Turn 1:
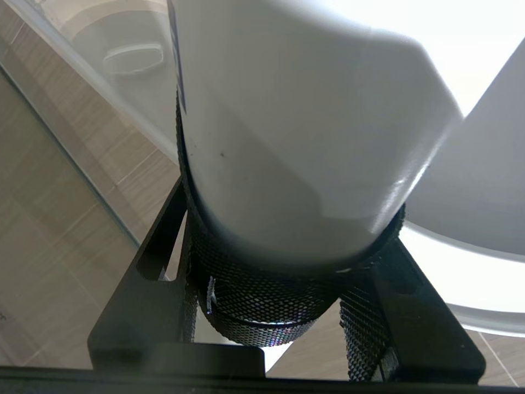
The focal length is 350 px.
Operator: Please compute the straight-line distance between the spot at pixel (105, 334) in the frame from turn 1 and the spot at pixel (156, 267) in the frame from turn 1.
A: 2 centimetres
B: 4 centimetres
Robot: A: 2 centimetres
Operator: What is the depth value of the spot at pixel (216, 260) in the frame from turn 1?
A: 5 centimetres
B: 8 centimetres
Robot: B: 8 centimetres
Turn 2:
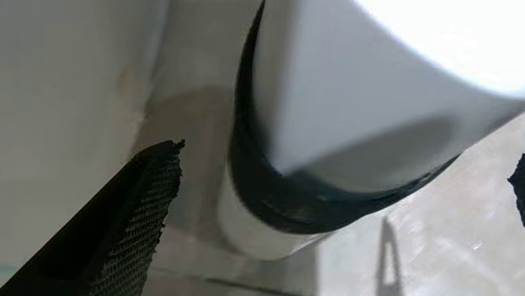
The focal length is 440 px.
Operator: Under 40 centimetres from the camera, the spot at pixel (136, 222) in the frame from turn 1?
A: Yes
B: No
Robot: B: No
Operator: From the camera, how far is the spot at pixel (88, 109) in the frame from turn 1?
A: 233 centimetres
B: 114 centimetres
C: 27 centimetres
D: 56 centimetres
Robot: D: 56 centimetres
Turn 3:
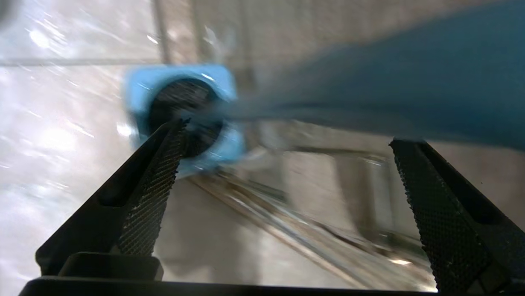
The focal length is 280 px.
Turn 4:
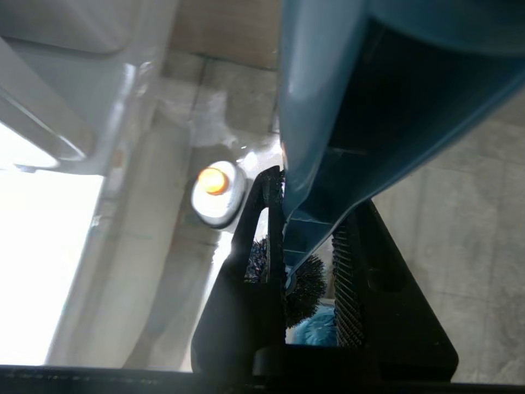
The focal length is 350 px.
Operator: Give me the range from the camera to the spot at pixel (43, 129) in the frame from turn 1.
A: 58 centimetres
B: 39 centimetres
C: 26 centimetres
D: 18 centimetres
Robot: A: 58 centimetres
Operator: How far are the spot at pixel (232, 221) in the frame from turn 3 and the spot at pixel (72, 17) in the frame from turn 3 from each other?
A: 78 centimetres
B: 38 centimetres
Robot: B: 38 centimetres
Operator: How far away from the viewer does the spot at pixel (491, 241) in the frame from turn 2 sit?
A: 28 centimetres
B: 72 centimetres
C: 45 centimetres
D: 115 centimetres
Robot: A: 28 centimetres
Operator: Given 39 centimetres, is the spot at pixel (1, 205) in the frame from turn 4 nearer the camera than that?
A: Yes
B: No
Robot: A: Yes
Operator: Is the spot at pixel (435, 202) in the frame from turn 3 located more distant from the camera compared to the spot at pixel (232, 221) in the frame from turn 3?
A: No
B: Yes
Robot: A: No
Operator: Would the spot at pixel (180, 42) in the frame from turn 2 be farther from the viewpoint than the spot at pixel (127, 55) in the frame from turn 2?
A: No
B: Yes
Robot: B: Yes
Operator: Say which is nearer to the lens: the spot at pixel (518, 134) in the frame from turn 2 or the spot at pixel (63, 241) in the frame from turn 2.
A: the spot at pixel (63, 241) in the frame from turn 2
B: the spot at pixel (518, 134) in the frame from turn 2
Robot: A: the spot at pixel (63, 241) in the frame from turn 2
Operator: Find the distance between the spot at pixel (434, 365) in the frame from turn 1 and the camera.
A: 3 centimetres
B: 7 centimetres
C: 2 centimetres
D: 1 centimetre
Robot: B: 7 centimetres
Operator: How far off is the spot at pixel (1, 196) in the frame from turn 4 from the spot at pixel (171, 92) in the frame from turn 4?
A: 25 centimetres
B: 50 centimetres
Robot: B: 50 centimetres
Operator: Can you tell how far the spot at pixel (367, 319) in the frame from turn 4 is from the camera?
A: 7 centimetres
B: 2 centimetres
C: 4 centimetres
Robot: A: 7 centimetres
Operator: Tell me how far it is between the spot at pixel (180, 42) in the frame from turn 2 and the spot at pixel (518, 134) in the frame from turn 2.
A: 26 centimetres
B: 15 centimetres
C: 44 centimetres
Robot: A: 26 centimetres
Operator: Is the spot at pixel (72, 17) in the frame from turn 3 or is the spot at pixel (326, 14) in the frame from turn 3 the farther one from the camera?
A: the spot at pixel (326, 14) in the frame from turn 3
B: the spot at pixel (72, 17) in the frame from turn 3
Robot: A: the spot at pixel (326, 14) in the frame from turn 3
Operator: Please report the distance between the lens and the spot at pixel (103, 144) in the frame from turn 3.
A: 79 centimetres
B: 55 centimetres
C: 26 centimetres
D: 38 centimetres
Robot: D: 38 centimetres
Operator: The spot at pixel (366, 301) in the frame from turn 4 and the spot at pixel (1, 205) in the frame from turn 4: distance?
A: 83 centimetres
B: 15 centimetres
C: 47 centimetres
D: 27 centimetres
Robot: D: 27 centimetres
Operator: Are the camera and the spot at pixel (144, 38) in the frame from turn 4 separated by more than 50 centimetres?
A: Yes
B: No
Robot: B: No
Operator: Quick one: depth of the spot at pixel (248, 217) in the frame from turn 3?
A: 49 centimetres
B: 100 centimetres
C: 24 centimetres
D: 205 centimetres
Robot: A: 49 centimetres
